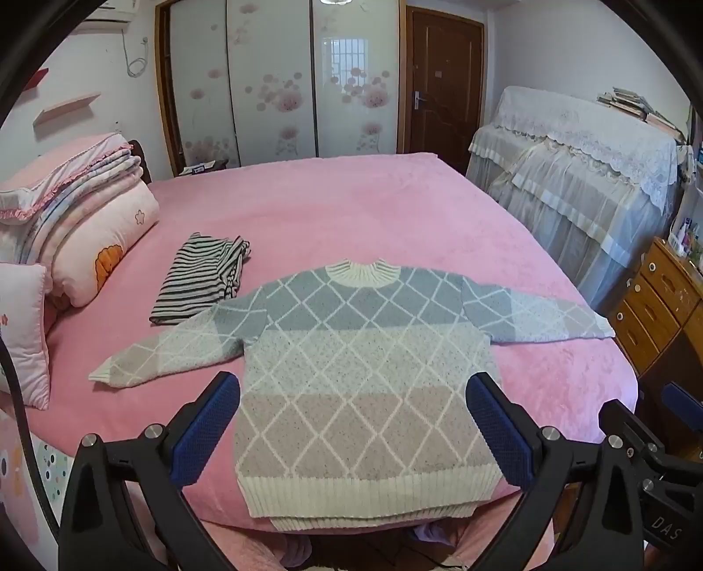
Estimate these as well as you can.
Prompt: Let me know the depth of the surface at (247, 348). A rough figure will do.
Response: 18 inches

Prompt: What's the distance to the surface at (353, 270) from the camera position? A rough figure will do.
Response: 25 inches

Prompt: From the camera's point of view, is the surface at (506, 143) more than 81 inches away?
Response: nope

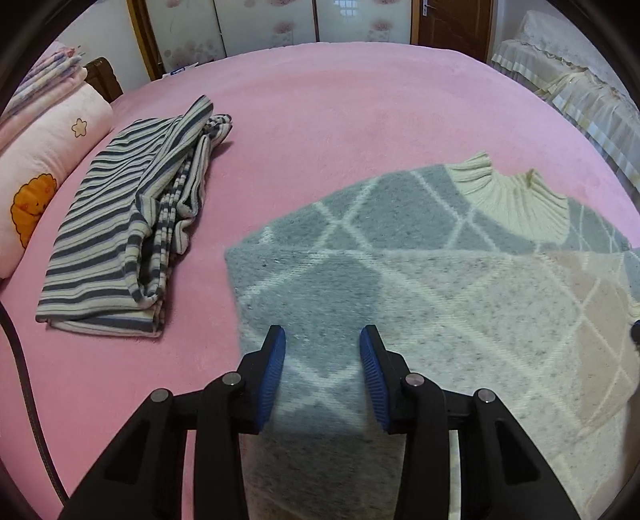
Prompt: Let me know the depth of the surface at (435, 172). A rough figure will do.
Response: 6 inches

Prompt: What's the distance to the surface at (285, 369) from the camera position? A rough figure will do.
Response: 4 inches

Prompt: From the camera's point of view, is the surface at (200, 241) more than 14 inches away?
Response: nope

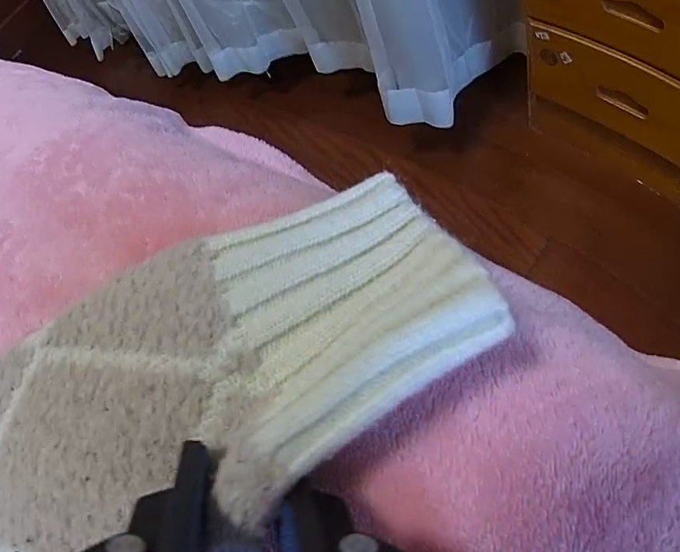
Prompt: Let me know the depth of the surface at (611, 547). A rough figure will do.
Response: 3 inches

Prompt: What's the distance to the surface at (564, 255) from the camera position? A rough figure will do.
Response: 27 inches

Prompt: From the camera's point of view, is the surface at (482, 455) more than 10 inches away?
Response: nope

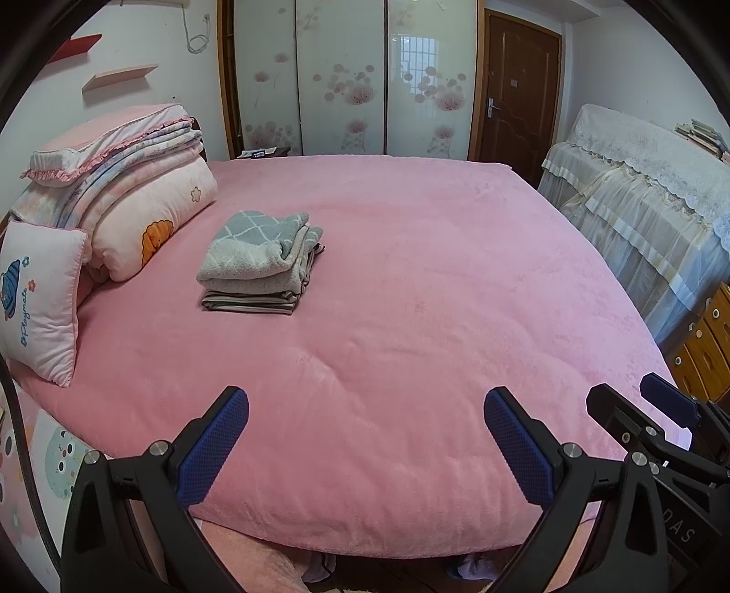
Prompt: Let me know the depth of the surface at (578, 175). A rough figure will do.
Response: 48 inches

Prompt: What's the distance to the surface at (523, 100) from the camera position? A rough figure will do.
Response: 77 inches

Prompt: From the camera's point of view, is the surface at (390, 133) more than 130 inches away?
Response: nope

